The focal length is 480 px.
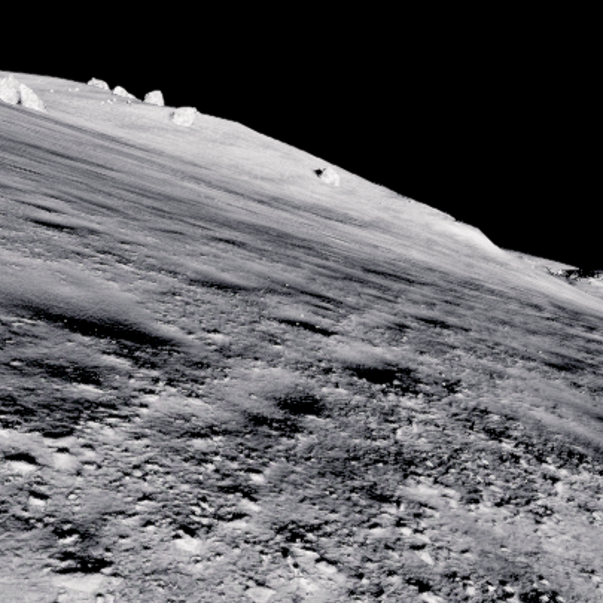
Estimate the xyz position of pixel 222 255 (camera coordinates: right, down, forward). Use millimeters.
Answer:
(-1279, -750, 7485)

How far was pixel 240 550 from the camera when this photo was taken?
5.47 ft

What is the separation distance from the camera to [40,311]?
2941 mm

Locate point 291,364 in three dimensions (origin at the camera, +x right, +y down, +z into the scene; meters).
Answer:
(-0.10, 0.48, 3.73)

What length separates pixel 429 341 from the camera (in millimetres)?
6474

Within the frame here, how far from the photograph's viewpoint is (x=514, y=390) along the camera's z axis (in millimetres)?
5458

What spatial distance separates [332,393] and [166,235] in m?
4.95

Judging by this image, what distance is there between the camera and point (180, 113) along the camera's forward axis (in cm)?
7102

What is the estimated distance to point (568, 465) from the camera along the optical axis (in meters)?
3.77

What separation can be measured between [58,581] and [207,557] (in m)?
0.47

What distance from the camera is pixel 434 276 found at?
19810 mm

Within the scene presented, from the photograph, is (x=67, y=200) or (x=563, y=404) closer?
(x=563, y=404)

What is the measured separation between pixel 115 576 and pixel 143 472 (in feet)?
1.65

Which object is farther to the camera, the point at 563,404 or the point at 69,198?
the point at 69,198

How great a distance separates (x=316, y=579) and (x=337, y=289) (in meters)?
6.53

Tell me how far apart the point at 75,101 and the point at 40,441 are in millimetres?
76764

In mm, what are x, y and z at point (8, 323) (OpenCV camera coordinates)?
(-1700, 126, 2617)

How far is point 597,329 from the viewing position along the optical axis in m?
21.1

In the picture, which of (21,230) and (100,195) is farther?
(100,195)

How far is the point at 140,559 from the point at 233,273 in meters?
5.09

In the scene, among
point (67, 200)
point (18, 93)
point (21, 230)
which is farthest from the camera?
point (18, 93)

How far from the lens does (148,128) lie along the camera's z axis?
62.2 m

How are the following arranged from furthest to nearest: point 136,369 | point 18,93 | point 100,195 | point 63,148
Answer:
1. point 18,93
2. point 63,148
3. point 100,195
4. point 136,369
